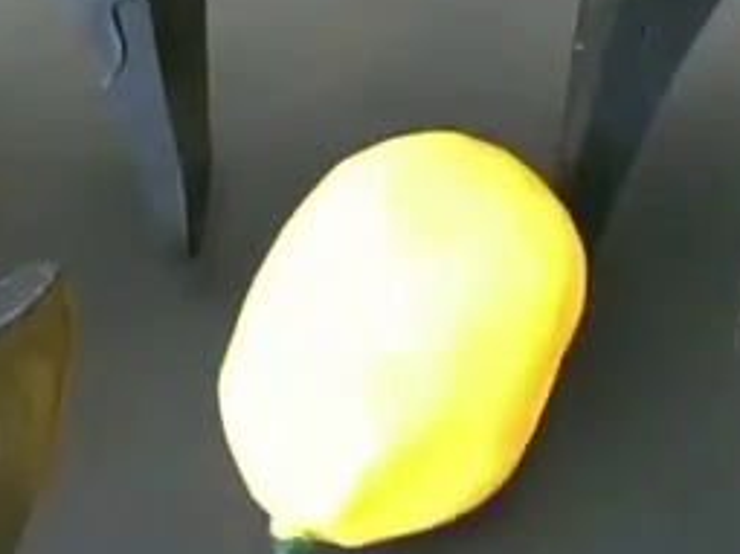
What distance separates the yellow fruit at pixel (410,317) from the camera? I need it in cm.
12.4cm
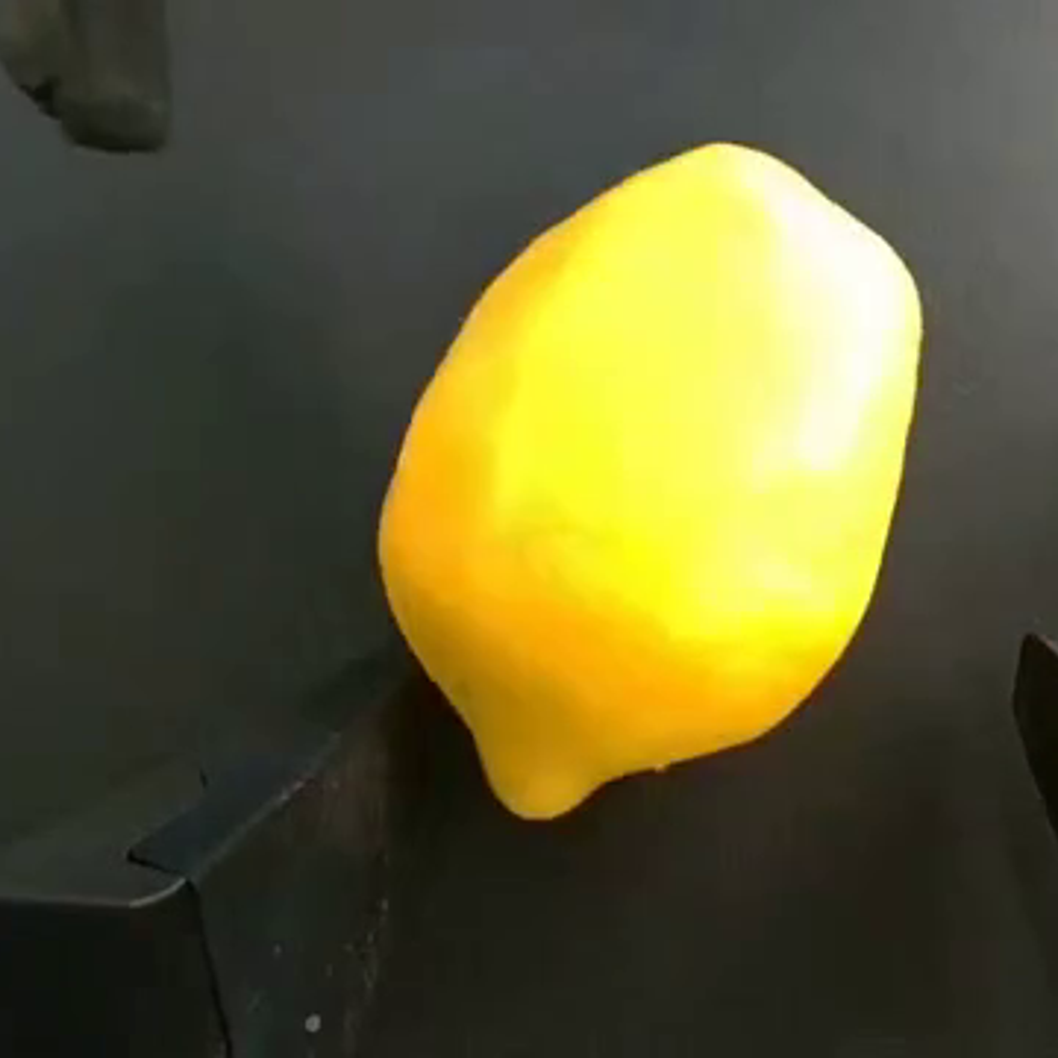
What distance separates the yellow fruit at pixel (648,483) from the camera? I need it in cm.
7.8cm
